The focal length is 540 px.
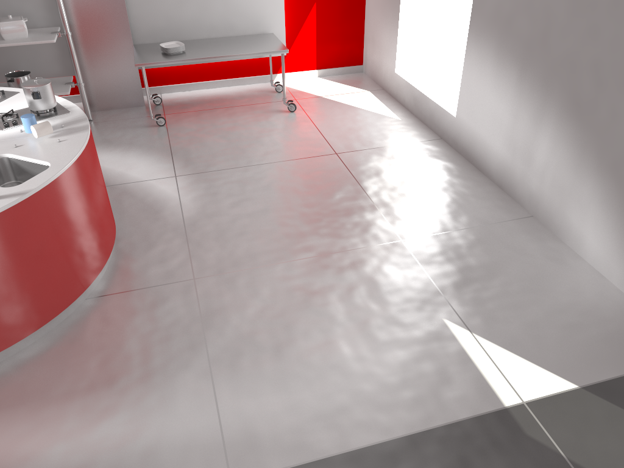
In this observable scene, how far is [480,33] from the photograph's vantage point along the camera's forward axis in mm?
4451

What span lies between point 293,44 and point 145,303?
4362 mm

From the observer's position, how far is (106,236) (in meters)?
3.62

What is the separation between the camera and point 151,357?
3030 mm

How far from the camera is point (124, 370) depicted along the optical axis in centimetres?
295

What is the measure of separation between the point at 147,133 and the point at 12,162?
2.42 metres

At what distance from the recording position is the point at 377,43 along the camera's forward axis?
6.51 metres

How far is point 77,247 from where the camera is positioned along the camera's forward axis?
3230 mm

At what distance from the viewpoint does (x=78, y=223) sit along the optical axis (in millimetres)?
3224

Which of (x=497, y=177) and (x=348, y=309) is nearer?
(x=348, y=309)

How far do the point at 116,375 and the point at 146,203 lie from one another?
1.82 meters

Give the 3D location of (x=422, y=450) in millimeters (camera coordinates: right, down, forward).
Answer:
(518, 1013, 2533)

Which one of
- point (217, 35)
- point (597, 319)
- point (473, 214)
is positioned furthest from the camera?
point (217, 35)

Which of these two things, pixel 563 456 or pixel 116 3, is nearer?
pixel 563 456

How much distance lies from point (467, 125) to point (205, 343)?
123 inches

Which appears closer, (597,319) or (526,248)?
(597,319)

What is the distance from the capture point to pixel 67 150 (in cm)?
321

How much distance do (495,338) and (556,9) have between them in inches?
87.1

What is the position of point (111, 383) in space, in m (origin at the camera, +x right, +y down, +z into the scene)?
(-1.07, 0.80, 2.88)

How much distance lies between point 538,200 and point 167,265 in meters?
2.78

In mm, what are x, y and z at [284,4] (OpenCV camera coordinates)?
(-320, -2711, 6386)

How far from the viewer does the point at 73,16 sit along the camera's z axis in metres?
5.51

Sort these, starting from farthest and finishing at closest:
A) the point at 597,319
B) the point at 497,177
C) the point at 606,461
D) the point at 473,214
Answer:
the point at 497,177
the point at 473,214
the point at 597,319
the point at 606,461
